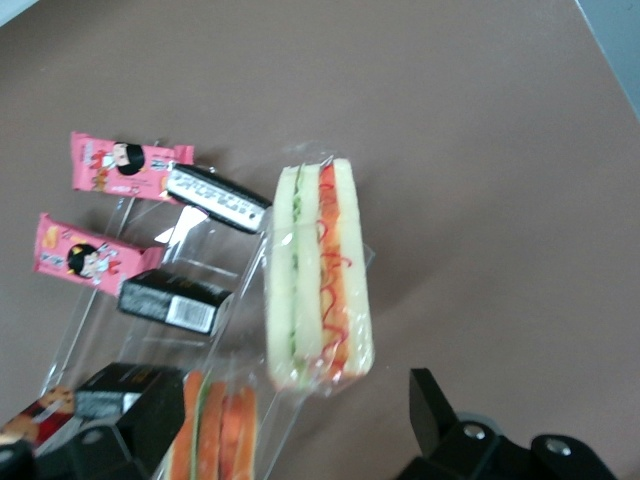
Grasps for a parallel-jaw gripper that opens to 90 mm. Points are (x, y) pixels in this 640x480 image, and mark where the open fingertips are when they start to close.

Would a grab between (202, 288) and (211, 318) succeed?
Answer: No

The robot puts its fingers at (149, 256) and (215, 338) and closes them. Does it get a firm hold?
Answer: Yes

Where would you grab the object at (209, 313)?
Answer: [[166, 335], [191, 259]]

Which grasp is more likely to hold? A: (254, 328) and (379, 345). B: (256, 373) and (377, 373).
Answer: A

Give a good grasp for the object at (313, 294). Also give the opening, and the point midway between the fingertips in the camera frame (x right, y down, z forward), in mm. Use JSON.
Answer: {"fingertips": [[241, 283], [384, 252]], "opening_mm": 84, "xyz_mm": [-7, 16, 222]}

